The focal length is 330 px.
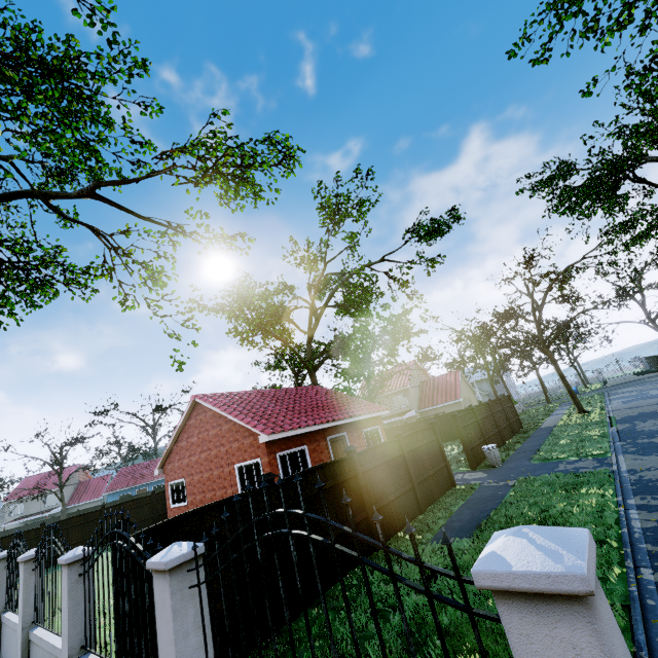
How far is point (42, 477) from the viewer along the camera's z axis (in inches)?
2148

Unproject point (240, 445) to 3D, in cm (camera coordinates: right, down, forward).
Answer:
(-428, 562, 1584)

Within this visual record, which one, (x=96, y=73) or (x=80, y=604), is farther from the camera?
(x=96, y=73)

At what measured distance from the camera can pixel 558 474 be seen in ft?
36.3

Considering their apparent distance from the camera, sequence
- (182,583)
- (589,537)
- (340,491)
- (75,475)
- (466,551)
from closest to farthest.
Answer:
(589,537)
(182,583)
(466,551)
(340,491)
(75,475)

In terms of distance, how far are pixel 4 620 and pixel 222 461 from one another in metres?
9.07

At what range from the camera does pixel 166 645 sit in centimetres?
304

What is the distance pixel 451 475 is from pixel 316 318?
24252 mm

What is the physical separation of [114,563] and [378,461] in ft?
22.9

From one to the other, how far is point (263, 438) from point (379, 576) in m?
8.46

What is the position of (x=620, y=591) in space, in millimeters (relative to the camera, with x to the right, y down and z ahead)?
(4336, 3908, 4895)

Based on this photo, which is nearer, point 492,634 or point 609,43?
point 492,634

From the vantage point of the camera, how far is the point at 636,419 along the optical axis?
17312 mm

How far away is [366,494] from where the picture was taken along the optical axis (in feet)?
29.0

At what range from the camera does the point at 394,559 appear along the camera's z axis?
7.56 meters

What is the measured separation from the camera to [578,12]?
30.4ft

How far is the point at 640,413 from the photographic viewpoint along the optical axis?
18.8 metres

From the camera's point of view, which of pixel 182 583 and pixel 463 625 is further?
pixel 463 625

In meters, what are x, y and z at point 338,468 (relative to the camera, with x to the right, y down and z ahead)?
(0.25, 3.62, 8.55)

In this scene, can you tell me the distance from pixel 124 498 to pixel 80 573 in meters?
51.1

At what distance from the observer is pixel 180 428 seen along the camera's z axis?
19219 mm

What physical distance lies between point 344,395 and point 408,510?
1425 centimetres

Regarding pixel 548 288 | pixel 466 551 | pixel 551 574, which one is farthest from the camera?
pixel 548 288
